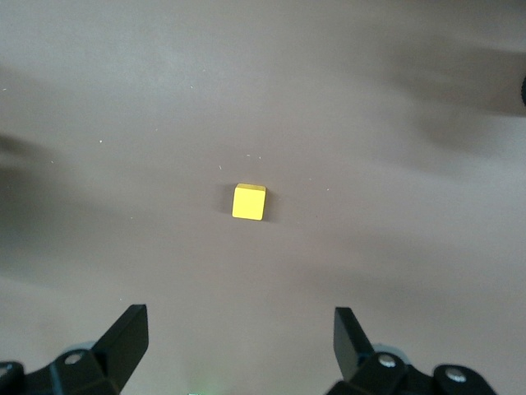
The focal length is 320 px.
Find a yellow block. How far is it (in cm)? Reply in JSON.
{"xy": [249, 197], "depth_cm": 52.4}
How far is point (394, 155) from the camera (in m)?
0.542
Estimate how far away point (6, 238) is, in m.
0.615
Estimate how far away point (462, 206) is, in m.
0.552
